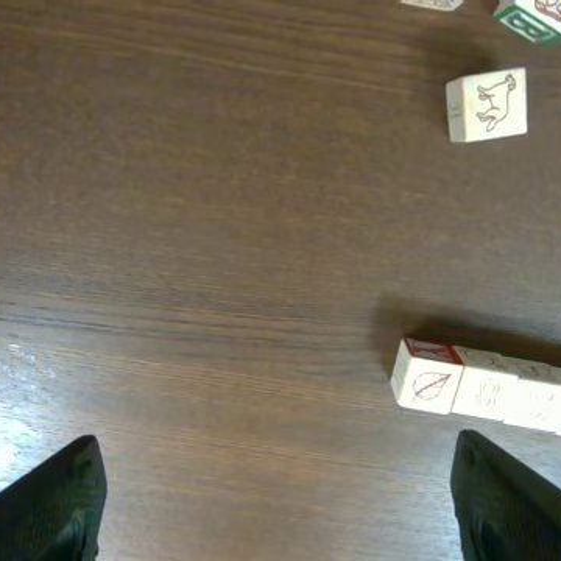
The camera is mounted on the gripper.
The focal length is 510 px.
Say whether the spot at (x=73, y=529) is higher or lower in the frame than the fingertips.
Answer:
Lower
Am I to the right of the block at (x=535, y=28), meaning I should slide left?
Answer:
Nope
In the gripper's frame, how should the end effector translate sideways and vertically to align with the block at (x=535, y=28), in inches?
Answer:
Right: 4.7 in / up: 3.0 in
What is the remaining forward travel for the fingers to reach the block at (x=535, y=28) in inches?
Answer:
7.7 in
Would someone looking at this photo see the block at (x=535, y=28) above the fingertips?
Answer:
Yep
